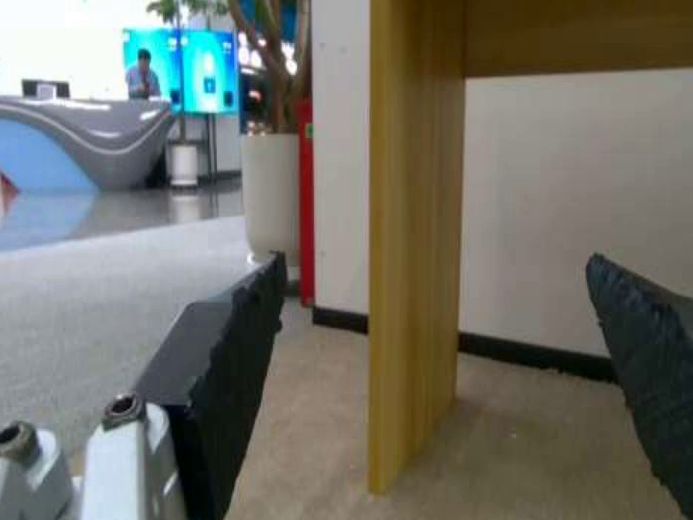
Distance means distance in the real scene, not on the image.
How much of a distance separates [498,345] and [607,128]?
0.518m

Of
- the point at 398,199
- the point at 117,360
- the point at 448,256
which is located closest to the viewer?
the point at 398,199

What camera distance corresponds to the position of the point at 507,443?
94.7cm

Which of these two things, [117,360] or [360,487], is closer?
[360,487]

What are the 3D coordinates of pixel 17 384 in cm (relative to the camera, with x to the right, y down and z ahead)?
(-81.8, 23.5, 128.3)

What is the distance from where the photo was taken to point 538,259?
4.148ft

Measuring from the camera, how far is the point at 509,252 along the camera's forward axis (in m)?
1.306

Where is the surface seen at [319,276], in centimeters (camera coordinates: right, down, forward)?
(-8.8, 4.2, 166.7)

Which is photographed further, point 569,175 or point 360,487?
point 569,175

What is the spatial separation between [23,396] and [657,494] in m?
1.374

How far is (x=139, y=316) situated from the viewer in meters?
1.818

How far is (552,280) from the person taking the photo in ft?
4.097

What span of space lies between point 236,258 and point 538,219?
1.942 meters

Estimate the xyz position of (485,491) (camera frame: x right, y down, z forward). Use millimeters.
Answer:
(243, 304, 810)

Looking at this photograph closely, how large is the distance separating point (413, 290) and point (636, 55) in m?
0.533

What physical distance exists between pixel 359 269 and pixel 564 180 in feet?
2.188

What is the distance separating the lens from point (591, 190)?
118.0cm

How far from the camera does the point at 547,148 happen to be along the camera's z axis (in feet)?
4.036

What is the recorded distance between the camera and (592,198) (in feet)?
3.868

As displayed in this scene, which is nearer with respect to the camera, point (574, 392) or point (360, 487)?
point (360, 487)

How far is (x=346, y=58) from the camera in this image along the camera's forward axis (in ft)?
5.081

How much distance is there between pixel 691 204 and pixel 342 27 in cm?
105.7

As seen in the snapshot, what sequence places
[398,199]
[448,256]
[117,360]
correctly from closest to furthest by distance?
[398,199], [448,256], [117,360]
